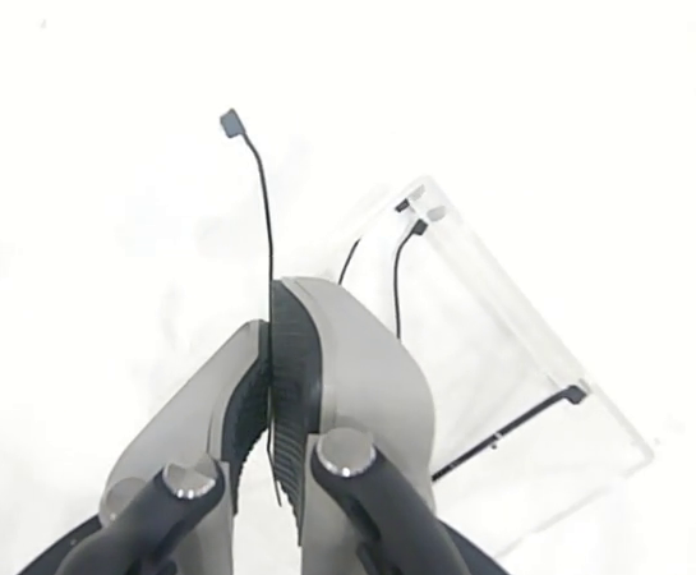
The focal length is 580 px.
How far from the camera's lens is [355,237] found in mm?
178

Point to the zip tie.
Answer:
(267,215)

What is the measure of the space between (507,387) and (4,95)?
0.595 ft

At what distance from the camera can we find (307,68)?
0.17 meters

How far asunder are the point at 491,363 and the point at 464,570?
0.12 metres

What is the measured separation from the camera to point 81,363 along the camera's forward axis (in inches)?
7.01

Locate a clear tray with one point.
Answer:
(553,401)

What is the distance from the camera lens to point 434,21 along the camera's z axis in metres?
0.17

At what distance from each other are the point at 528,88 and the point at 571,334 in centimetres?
7.4

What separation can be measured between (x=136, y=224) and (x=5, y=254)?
45 mm

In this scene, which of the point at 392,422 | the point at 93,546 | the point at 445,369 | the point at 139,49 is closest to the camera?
the point at 93,546

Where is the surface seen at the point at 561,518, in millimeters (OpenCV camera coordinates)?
(69, 77, 198)

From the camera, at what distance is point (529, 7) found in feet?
0.56

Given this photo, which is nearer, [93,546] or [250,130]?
[93,546]

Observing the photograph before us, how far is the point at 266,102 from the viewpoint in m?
0.17

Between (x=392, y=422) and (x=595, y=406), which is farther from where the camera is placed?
(x=595, y=406)

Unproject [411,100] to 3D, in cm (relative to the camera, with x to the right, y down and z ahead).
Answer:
(1.7, -5.4, 17.3)

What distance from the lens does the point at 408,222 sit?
17.8 cm

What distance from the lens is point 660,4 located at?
0.17 metres
